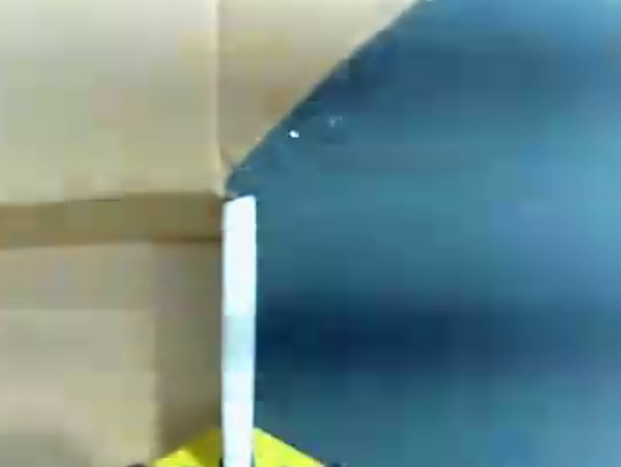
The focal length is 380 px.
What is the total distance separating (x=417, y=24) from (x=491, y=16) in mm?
55

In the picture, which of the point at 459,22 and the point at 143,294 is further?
the point at 459,22

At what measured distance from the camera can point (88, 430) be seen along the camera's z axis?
94 millimetres

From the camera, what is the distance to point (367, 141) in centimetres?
12.8

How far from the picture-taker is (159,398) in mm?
101

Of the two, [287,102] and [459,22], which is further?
[459,22]

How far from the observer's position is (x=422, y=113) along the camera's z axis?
0.135 metres

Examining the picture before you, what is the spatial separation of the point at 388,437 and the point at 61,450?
0.377 feet

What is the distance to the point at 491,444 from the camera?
0.388 ft

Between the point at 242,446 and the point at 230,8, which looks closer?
the point at 242,446

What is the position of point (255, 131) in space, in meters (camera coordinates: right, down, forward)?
(-0.017, -0.034, 0.119)

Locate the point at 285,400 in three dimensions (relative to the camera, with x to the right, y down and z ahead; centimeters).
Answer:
(-0.6, 5.2, 10.8)

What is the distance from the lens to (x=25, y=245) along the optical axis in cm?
9.9

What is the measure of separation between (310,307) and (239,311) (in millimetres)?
41

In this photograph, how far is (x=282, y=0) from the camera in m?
0.133

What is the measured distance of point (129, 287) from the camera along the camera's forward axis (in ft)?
0.340

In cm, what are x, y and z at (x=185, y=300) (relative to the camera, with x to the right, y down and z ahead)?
(-3.7, 2.0, 10.6)

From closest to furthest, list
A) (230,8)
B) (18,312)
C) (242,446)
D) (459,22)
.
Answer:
(242,446) < (18,312) < (230,8) < (459,22)

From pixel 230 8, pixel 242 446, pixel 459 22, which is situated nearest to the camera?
pixel 242 446

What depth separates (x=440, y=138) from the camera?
0.134 meters

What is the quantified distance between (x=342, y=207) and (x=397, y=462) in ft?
0.294

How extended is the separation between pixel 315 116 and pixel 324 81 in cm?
1.6
